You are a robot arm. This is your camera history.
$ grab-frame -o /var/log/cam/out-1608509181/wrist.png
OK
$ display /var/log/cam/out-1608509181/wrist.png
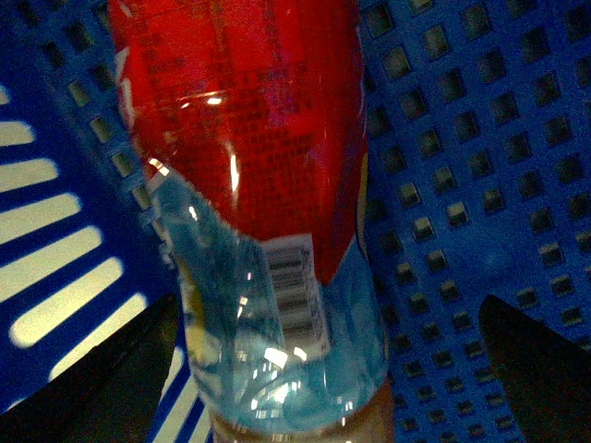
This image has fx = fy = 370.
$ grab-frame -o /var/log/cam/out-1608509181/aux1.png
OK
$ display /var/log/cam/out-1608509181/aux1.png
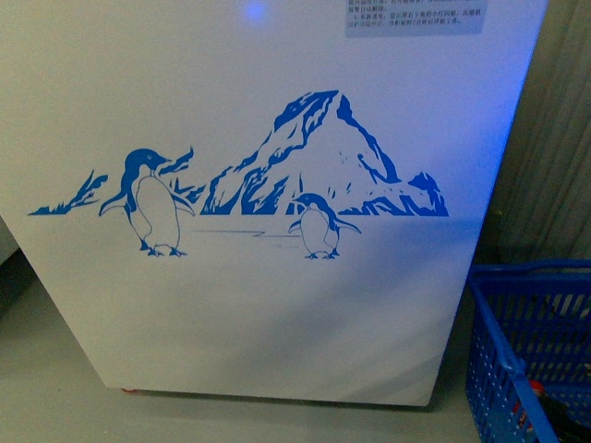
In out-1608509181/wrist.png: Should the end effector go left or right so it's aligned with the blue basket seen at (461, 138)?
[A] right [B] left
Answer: A
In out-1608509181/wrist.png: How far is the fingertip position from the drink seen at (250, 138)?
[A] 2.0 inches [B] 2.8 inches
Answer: A
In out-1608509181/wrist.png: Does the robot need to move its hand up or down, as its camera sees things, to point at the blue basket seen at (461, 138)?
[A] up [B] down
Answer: A
